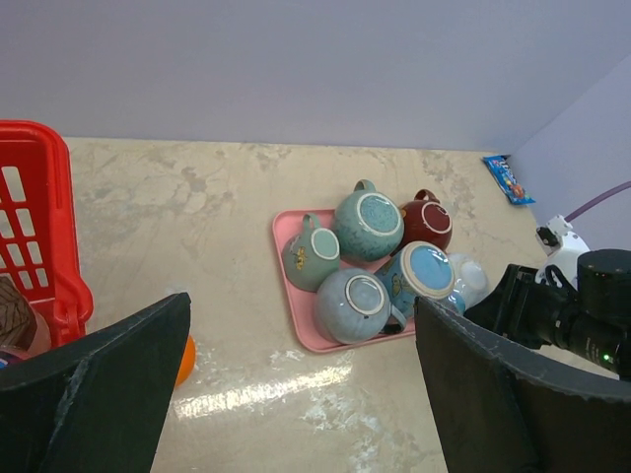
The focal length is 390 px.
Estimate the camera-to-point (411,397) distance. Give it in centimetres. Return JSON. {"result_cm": 53.5}
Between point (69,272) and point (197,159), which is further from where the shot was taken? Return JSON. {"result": "point (197,159)"}
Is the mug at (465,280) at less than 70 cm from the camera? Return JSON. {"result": true}
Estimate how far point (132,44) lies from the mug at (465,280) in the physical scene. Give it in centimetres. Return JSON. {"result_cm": 52.9}
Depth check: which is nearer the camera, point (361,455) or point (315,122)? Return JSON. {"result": "point (361,455)"}
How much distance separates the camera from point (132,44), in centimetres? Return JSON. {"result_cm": 45.1}
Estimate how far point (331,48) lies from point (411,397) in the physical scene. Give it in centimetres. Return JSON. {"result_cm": 49.9}
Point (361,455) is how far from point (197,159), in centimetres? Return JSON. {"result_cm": 47.6}
